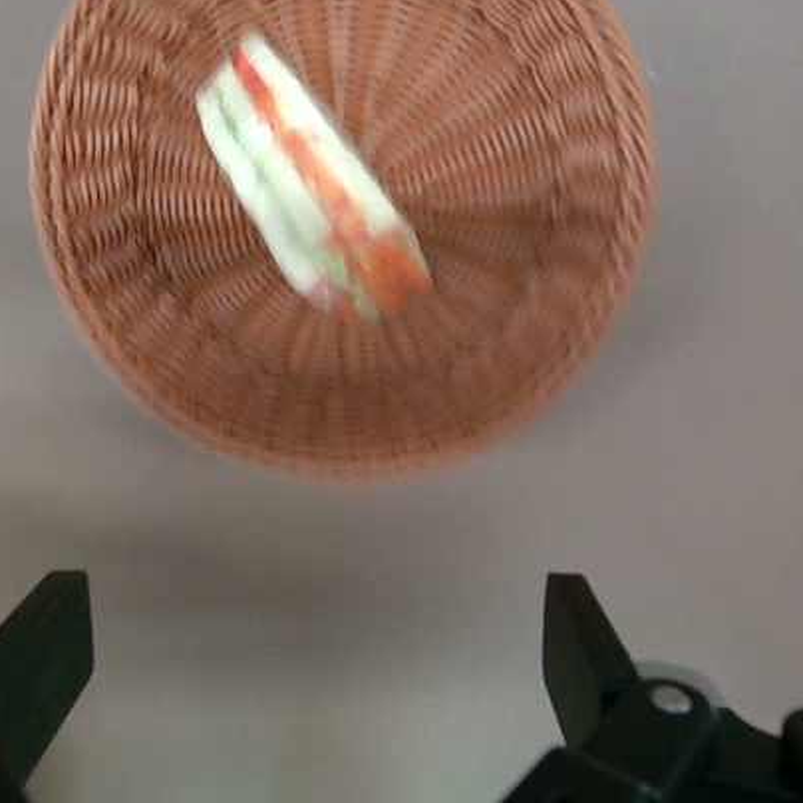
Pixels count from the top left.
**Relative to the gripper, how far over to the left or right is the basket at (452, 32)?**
Right by 49 mm

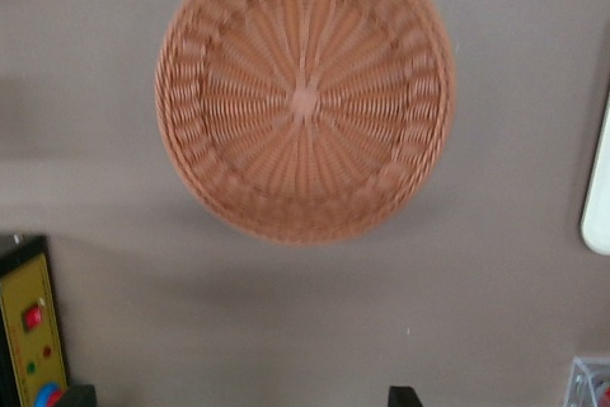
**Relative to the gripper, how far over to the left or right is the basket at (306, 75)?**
Right by 39 mm

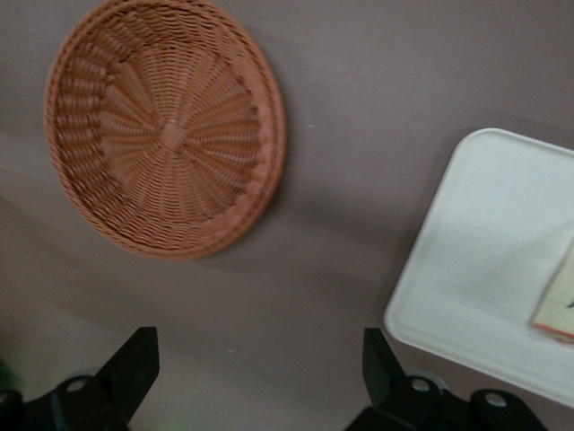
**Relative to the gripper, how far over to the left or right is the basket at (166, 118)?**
Left by 138 mm

